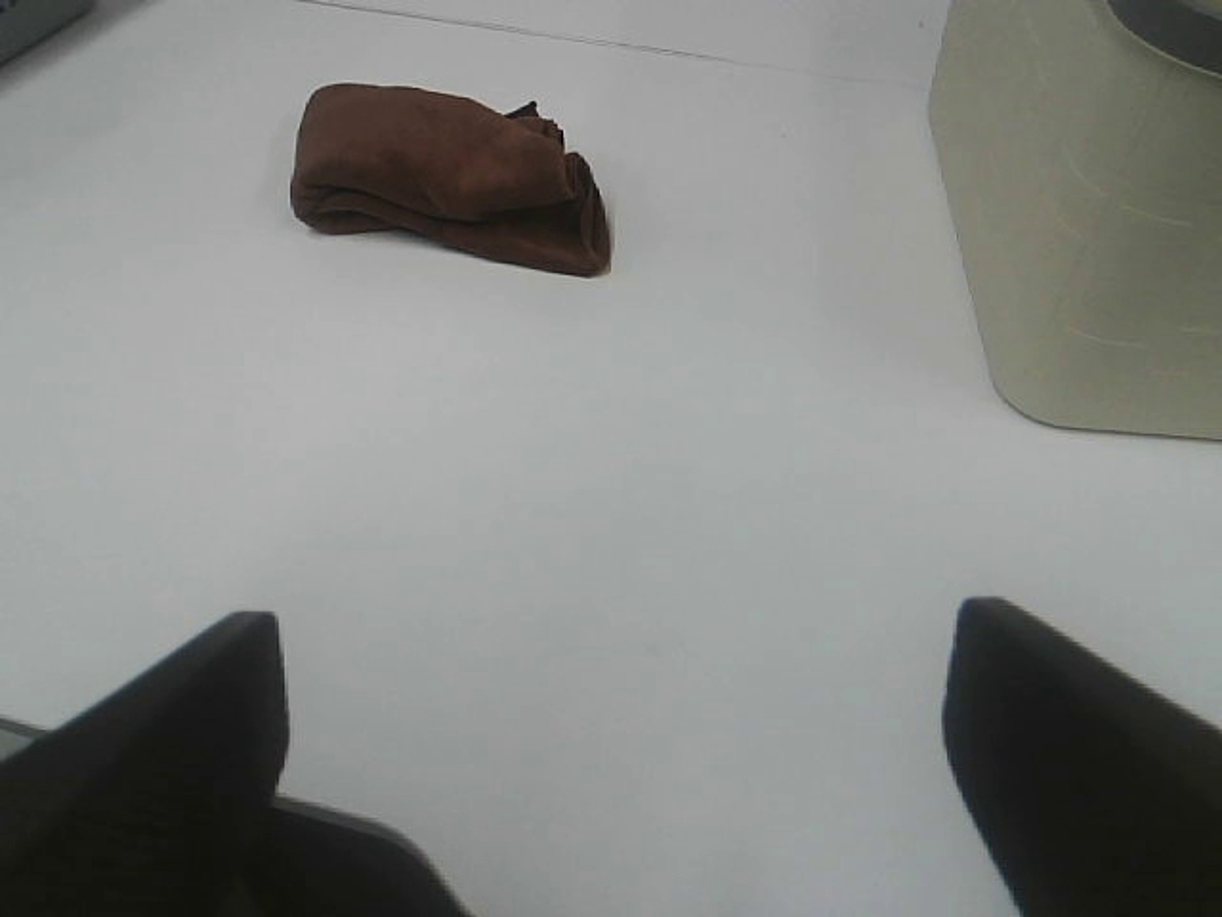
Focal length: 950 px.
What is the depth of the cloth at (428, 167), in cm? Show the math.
Actual span ≈ 16.7 cm
Edges: (296, 145), (599, 197)
Span in the image = √((599 - 296)² + (197 - 145)²) = 307 px
Depth = focal length · actual span / span in the image = 950 · 16.7 / 307 = 51.7 cm
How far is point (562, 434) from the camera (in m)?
0.438
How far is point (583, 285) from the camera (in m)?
0.501
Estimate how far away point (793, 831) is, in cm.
33.3
